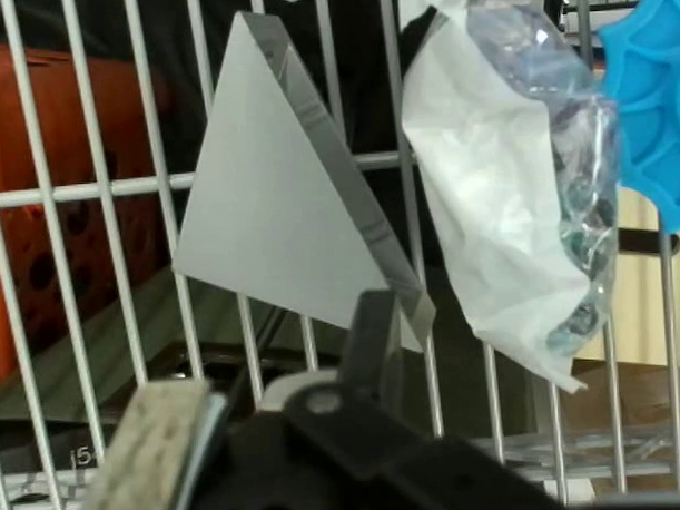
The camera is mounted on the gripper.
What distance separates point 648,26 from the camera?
~8.2 inches
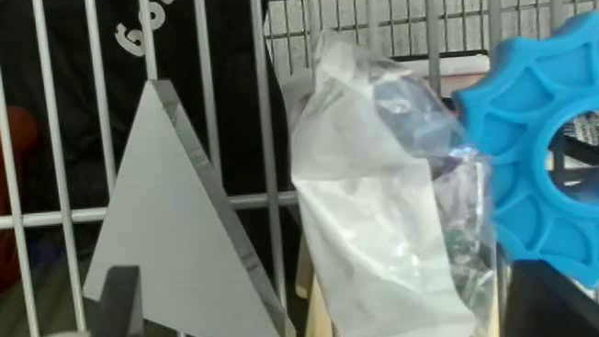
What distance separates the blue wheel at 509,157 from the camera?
~8.7 inches
